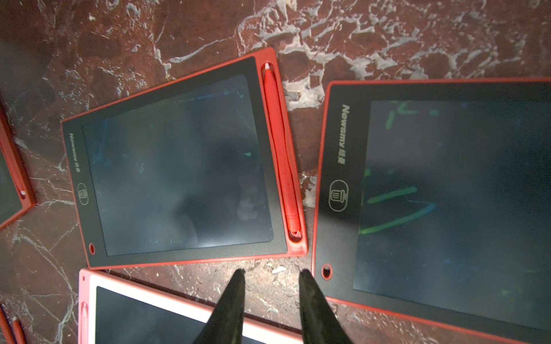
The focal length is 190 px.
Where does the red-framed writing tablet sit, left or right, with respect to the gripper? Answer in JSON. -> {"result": "left"}
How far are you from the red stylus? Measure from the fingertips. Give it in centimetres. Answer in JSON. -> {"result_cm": 8.1}
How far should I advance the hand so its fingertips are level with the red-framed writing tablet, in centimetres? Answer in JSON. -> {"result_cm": 8.7}
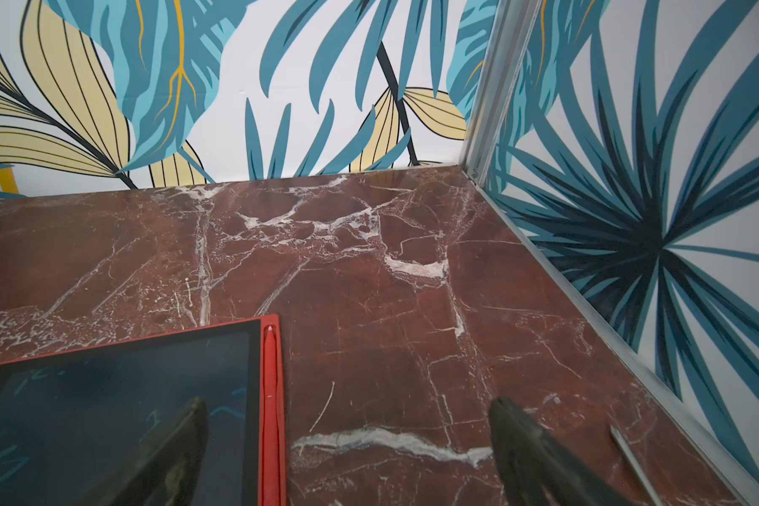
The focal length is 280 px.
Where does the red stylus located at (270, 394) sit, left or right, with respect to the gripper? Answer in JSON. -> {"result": "left"}
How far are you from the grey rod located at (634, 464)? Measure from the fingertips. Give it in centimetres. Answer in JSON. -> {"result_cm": 20.3}
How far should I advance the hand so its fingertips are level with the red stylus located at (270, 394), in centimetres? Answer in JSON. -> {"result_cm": 7.4}
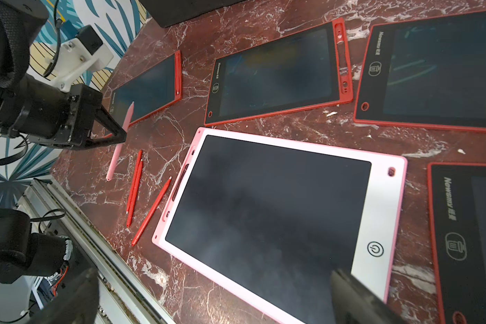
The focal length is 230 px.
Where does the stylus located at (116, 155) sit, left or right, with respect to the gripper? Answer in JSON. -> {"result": "left"}
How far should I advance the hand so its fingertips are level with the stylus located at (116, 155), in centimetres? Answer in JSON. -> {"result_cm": 32.0}
